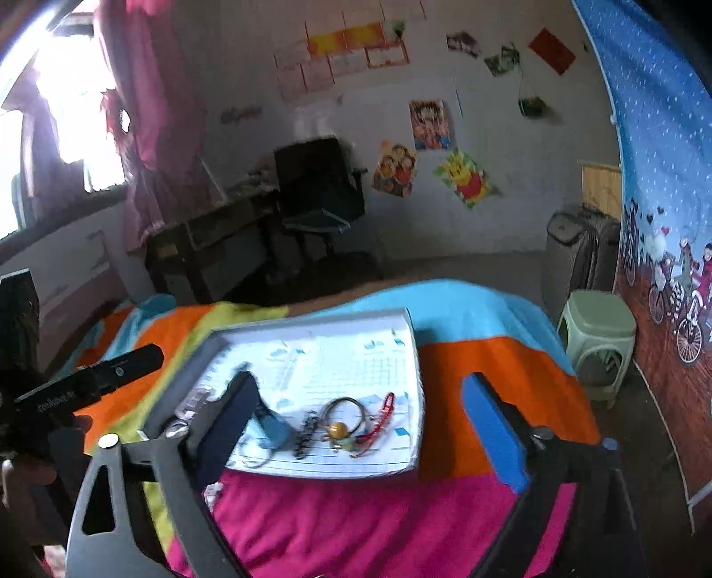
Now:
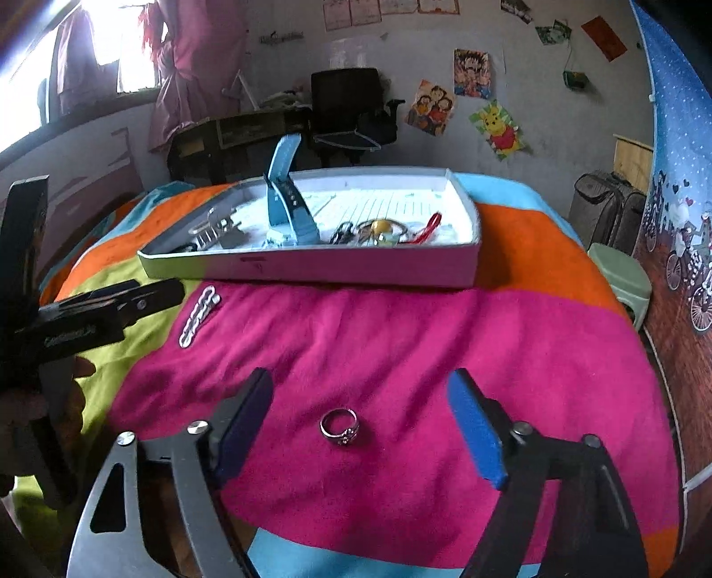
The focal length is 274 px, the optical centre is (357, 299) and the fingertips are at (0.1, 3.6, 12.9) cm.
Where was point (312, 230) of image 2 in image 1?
[282, 429]
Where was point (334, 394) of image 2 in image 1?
[316, 566]
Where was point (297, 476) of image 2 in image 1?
out of view
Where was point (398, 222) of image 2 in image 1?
[357, 401]
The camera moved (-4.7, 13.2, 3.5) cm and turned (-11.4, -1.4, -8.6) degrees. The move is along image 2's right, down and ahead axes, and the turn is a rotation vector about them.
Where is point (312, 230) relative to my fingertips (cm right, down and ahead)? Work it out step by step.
Same point in image 1: (282, 429)
Lens distortion: too large to triangulate
Estimated depth ≈ 23.4 cm
Right of the camera ≈ -4.0 cm
Down from the camera ≈ -6.1 cm
Offset = (right, down, depth) − fingertips = (-4.0, -6.1, 23.4) − (0.1, 3.6, 12.9) = (-4.1, -9.7, 10.5) cm
Between the fingers? no
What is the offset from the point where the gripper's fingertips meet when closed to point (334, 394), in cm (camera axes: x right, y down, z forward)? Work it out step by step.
Same point in image 1: (316, 566)
Lens distortion: too large to triangulate
Estimated depth ≈ 15.1 cm
Right of the camera ≈ -1.4 cm
Down from the camera ≈ 5.4 cm
Offset = (right, down, depth) − fingertips = (-1.4, 5.4, 15.1) − (0.1, 3.6, 12.9) = (-1.5, 1.8, 2.2) cm
Between the fingers? no
